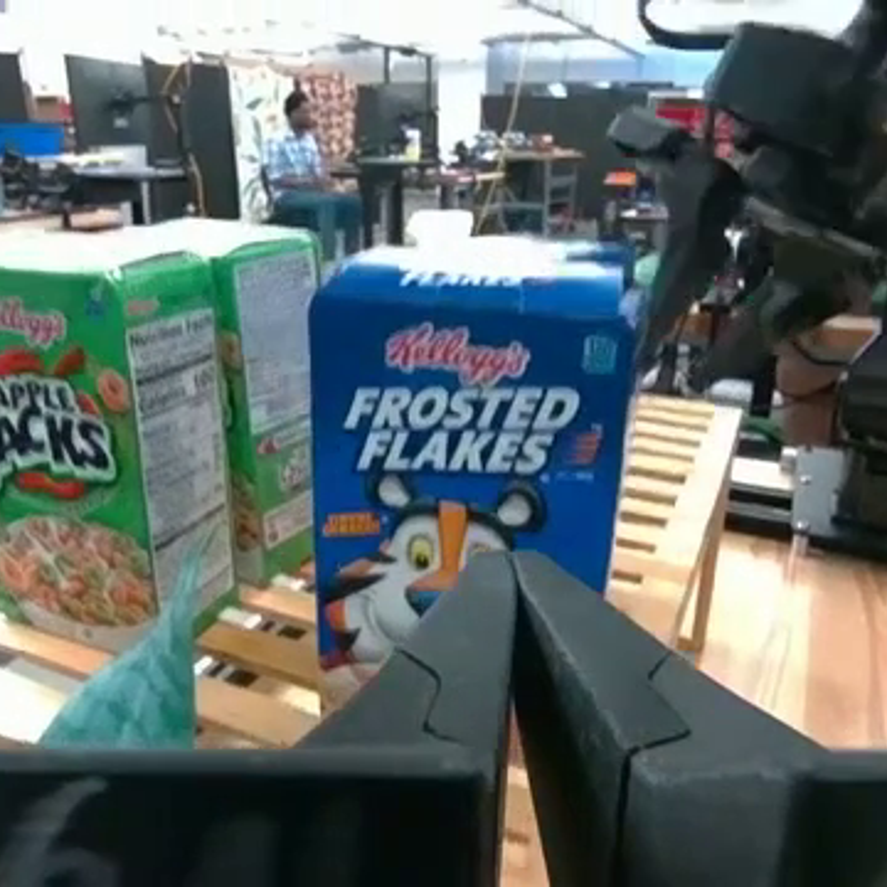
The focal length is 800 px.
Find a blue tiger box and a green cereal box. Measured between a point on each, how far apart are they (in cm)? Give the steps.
Blue tiger box: pixel (474, 341), depth ≈ 17.9 cm
Green cereal box: pixel (70, 311), depth ≈ 21.6 cm
Gap across the image ≈ 10.9 cm
Depth gap = 21.6 − 17.9 = 3.7 cm
Total distance = √(gap across the image² + depth gap²) = √(10.9² + 3.7²) = 11.5 cm
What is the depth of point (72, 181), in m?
4.040
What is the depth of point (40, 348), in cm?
22.4
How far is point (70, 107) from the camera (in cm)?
437.4
